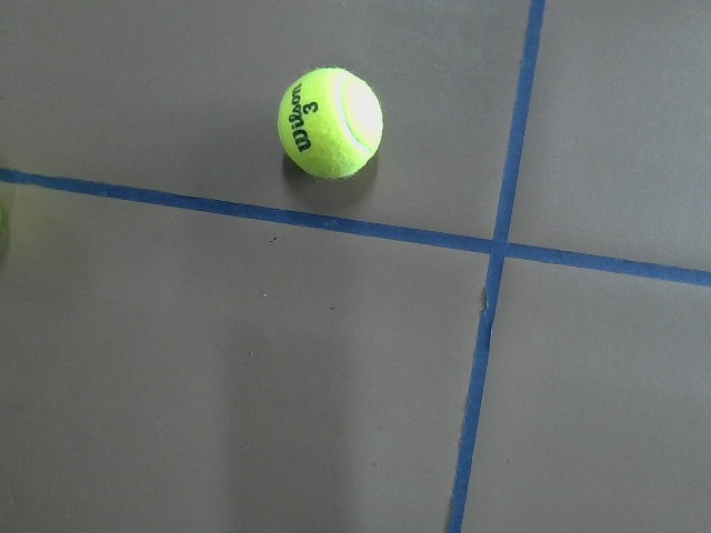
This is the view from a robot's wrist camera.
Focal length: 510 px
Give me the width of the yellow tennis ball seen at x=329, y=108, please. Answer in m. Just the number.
0.065
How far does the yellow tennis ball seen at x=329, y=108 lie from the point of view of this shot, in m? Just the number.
0.301
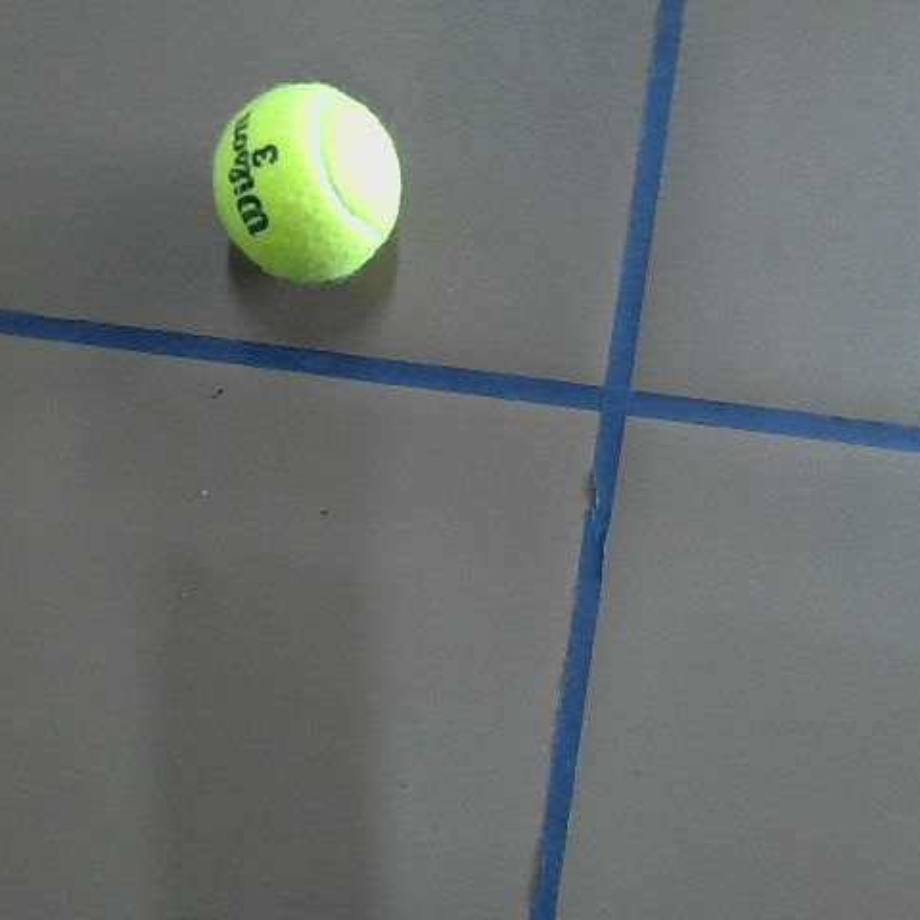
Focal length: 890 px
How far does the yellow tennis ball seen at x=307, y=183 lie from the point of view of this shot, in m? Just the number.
0.291
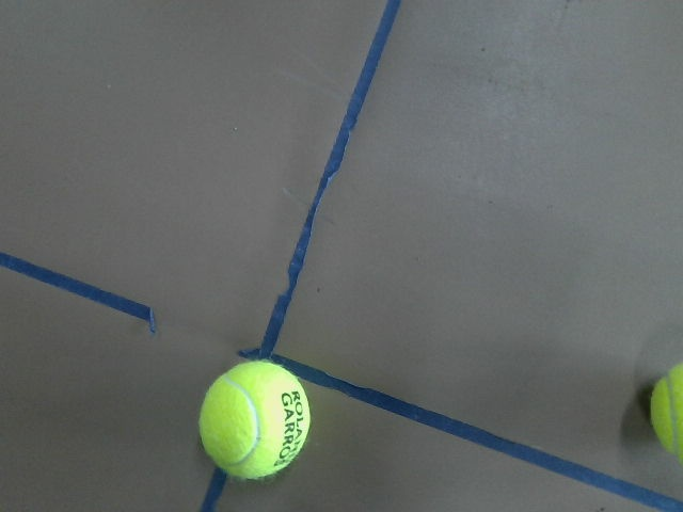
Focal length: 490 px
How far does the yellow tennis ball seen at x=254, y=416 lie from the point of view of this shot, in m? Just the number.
0.284
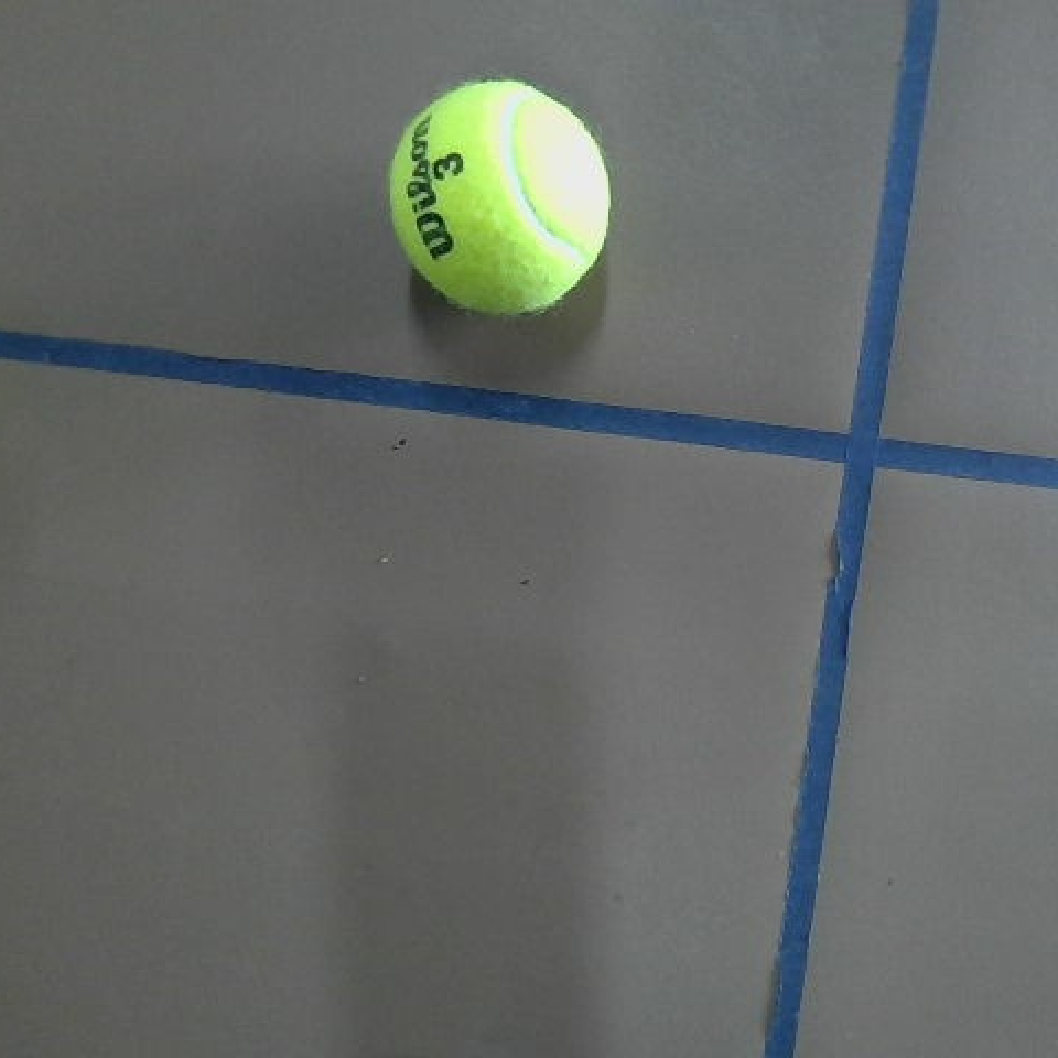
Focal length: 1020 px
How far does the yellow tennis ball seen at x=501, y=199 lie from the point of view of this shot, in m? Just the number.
0.286
